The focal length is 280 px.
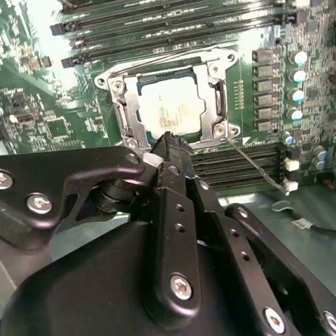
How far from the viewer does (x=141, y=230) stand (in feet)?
0.274

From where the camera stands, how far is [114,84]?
196mm

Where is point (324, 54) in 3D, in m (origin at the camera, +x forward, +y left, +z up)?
(0.196, -0.108, 0.078)

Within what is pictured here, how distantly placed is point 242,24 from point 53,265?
0.185 meters

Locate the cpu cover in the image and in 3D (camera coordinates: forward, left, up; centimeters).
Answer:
(126, 105), at (20.4, 3.0, 4.6)

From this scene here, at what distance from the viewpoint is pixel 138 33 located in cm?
18.4

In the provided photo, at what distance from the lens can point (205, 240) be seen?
0.098 metres

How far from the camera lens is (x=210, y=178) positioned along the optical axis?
0.795 ft

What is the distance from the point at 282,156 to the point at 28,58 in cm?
20.3

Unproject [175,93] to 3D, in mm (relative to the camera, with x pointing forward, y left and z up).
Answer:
(198, -5, 53)

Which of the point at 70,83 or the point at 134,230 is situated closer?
the point at 134,230

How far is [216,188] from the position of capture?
0.248 m

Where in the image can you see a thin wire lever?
(263, 173)

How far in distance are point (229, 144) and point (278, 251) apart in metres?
0.134

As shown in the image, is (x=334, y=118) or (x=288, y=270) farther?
(x=334, y=118)

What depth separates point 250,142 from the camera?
228 millimetres

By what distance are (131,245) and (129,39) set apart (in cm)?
15.5

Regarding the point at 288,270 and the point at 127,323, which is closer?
the point at 127,323

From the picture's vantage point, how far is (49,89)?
0.203m
